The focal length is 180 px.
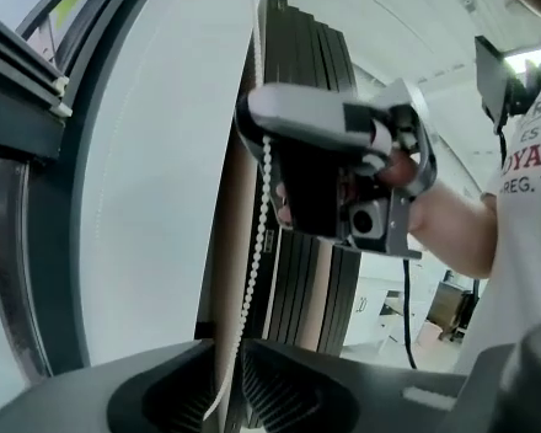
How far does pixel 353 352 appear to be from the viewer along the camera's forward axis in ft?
4.454

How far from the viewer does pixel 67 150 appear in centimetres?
19.2

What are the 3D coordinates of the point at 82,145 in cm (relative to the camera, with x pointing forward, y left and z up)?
(20.9, 29.7, 13.8)

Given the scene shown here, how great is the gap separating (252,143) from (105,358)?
51.3 cm

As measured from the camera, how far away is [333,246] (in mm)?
598

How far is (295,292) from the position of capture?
1.836 ft

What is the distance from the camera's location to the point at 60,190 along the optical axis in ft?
0.625

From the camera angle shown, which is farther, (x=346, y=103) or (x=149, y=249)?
(x=149, y=249)

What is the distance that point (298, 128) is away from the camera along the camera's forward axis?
10.8 cm

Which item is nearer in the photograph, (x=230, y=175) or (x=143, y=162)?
(x=143, y=162)

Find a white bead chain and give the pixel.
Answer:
[261,224]

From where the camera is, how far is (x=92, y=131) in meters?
0.226

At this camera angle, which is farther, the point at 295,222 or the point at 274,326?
the point at 274,326

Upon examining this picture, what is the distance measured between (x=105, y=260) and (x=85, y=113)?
0.264 m

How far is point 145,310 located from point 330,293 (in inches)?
22.13

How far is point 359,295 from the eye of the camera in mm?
1252

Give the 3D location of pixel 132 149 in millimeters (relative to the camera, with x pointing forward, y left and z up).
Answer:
(258, 225, 126)

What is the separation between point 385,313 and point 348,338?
0.429 meters
